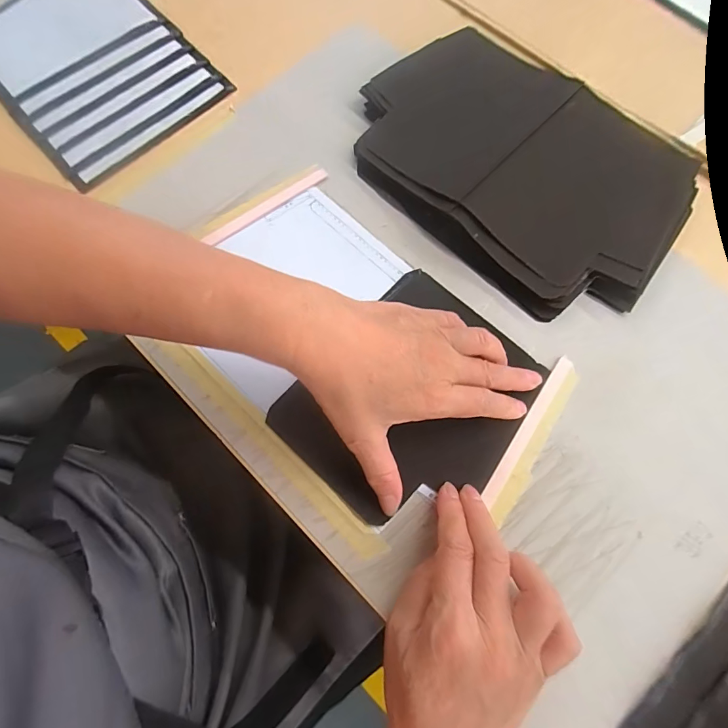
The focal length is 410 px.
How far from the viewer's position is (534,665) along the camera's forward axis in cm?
22.4

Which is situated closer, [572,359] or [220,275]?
[220,275]

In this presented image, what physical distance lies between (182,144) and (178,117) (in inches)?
1.23

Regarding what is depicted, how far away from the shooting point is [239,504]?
17.30 inches

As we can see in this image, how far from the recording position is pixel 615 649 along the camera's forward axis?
0.26 metres

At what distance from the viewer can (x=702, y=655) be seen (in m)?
0.26

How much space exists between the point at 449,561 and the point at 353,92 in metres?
0.40

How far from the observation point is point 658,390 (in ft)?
1.01

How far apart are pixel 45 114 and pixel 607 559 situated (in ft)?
1.91

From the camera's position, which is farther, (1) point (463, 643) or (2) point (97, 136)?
(2) point (97, 136)

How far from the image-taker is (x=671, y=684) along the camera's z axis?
256mm

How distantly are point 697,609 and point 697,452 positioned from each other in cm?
10.3

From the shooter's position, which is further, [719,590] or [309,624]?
[309,624]

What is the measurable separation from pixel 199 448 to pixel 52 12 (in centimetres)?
47.1

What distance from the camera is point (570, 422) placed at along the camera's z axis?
303 mm

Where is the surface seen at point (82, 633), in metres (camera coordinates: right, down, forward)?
(-0.146, 0.140, 0.213)

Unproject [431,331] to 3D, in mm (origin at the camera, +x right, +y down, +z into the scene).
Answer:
(44, -21, 267)

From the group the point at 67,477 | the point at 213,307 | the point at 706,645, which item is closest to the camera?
the point at 213,307

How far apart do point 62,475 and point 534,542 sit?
351 millimetres

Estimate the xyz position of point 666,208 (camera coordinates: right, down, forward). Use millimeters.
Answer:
(241, -125, 329)

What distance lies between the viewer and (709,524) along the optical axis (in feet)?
0.93

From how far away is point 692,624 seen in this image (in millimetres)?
265

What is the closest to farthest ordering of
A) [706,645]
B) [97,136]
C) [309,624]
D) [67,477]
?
[706,645]
[67,477]
[97,136]
[309,624]
